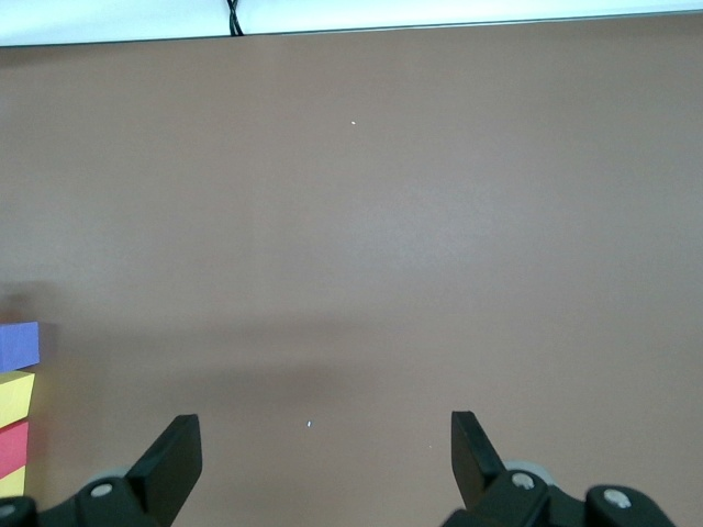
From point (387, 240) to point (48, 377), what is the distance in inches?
20.64

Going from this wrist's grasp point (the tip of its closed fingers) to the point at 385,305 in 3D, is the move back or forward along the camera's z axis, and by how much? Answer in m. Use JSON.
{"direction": "forward", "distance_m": 0.433}

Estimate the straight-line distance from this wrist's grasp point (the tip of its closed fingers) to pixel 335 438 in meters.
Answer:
0.47

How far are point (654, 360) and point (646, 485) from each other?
17.4 centimetres

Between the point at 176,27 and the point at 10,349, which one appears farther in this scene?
the point at 176,27

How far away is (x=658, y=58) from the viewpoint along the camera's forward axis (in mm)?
592

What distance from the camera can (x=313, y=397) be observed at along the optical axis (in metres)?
0.60

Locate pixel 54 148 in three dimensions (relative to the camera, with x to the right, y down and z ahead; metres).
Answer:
(-0.435, -0.169, 0.611)

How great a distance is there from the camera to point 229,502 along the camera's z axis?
23.56 inches

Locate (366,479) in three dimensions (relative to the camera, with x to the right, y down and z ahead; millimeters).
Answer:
(17, 301, 595)

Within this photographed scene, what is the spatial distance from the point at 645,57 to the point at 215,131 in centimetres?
61.6

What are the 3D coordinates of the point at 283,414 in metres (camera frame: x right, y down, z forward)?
(-0.099, 0.211, 0.599)

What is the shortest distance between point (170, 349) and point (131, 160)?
0.28m

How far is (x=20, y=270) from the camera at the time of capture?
1.999 ft

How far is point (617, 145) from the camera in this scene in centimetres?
59.2

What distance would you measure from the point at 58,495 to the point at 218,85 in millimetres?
632

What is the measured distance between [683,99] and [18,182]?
0.96m

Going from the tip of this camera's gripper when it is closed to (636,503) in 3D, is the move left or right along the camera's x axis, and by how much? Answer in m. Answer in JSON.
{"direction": "right", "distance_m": 0.073}

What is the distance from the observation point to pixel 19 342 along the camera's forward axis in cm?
57.2

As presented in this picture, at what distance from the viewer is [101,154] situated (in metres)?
0.61

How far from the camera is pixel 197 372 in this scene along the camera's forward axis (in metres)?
0.60

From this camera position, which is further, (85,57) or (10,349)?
(85,57)

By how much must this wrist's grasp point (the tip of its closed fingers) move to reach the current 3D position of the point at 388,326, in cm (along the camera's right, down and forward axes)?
(5.8, 2.6, 43.3)

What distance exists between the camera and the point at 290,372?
23.58 inches
